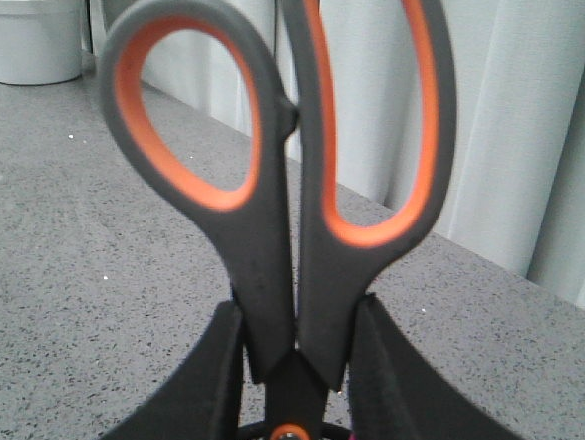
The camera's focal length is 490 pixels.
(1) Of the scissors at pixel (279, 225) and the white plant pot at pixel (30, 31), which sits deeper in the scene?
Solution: white plant pot
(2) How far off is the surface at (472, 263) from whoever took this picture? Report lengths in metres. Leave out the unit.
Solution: 0.418
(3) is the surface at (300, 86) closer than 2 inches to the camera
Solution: no
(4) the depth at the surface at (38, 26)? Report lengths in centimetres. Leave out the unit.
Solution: 73.8
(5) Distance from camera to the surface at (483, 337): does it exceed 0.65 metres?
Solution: no
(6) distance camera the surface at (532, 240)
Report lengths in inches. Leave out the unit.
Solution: 15.9
